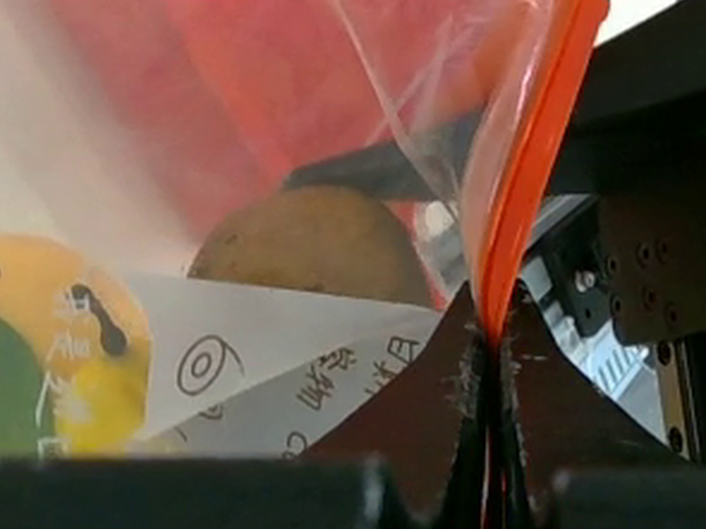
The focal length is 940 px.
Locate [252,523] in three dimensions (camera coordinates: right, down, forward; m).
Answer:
(-0.003, 0.009, 0.035)

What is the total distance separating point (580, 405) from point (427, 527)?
5.2 centimetres

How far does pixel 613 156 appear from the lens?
0.216 m

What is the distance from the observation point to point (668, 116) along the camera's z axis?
0.194 metres

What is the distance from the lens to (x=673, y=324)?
211mm

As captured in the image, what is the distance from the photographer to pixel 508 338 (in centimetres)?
11.6

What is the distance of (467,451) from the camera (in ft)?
0.279

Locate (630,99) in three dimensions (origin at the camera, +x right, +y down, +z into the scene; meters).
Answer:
(0.060, -0.036, 0.195)

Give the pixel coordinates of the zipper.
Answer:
(530, 151)

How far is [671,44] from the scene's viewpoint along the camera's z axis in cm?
18.6

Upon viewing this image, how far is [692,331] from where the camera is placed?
0.674 ft

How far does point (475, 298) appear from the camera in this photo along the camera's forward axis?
0.121 metres
